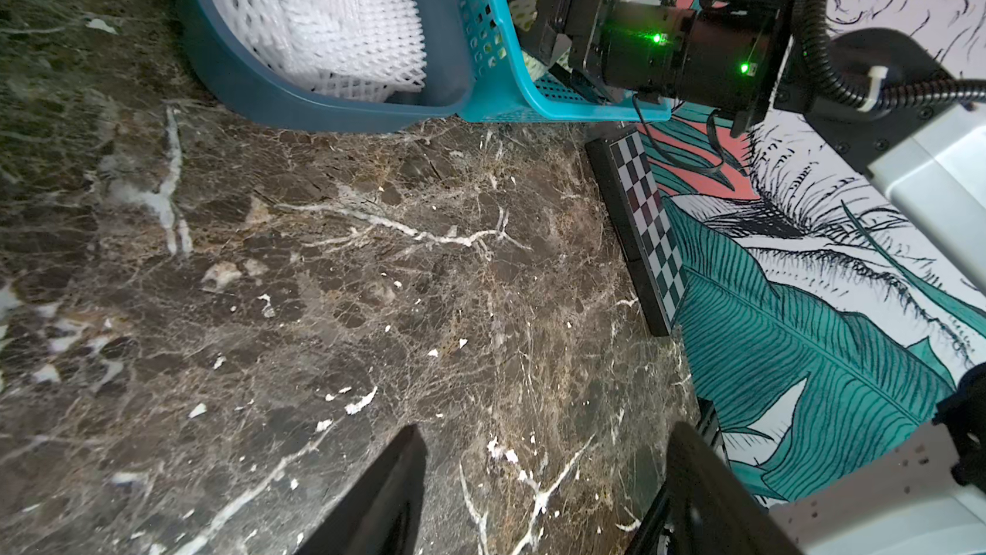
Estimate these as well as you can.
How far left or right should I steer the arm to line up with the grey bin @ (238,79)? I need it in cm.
I'd say 14.3 centimeters to the left.

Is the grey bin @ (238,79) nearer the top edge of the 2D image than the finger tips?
Yes.

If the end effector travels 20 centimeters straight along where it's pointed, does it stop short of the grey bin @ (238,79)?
no

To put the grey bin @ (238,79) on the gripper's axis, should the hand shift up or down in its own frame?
Shift up.

